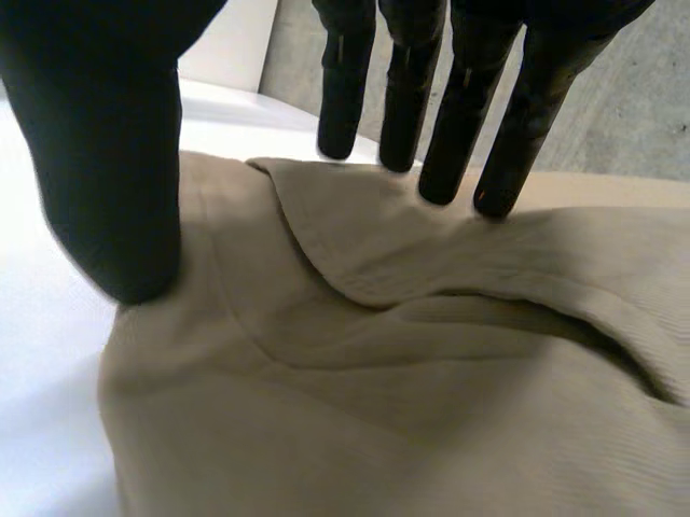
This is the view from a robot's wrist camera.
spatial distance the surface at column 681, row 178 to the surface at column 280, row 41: 0.674 m.
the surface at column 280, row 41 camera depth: 0.798 m.
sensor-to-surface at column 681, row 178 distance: 0.482 m.
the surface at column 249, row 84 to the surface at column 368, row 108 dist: 0.261 m.
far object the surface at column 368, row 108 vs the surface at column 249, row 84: The surface at column 249, row 84.
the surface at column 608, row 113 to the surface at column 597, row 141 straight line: 0.034 m.
